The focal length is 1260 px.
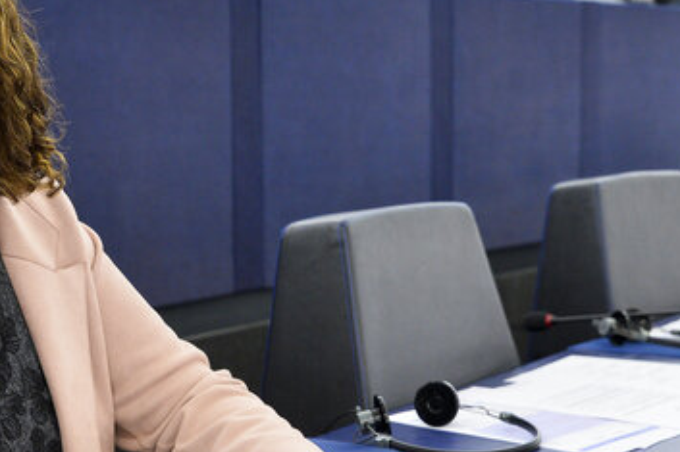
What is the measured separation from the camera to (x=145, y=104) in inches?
110

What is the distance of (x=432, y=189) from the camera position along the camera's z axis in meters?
3.72

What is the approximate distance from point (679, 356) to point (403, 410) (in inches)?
19.4

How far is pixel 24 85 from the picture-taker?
53.1 inches

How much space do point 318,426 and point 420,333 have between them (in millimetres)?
207

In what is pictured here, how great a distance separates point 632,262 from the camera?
2.36m

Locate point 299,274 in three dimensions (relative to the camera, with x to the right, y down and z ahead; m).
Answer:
(-0.06, 0.07, 1.76)

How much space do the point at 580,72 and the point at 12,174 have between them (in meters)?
3.20

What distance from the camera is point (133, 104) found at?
9.12 ft

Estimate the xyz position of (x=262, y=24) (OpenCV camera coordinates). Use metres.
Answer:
(-0.19, -0.49, 3.12)

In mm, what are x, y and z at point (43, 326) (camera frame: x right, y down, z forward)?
(-294, 99, 1235)

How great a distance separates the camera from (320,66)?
3.28 metres

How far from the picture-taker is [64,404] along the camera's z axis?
1220 mm

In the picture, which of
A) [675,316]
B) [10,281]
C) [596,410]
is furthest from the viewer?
[675,316]

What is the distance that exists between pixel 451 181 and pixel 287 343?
2.06 metres

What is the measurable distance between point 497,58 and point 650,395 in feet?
7.96

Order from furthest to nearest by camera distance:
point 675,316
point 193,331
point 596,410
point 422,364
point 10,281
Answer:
point 193,331 → point 675,316 → point 422,364 → point 596,410 → point 10,281

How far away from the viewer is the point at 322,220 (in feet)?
5.84

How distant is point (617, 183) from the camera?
2385 millimetres

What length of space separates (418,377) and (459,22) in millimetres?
2129

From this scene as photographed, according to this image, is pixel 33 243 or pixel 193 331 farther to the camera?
pixel 193 331

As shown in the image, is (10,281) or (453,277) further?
(453,277)

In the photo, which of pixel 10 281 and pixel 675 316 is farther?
pixel 675 316
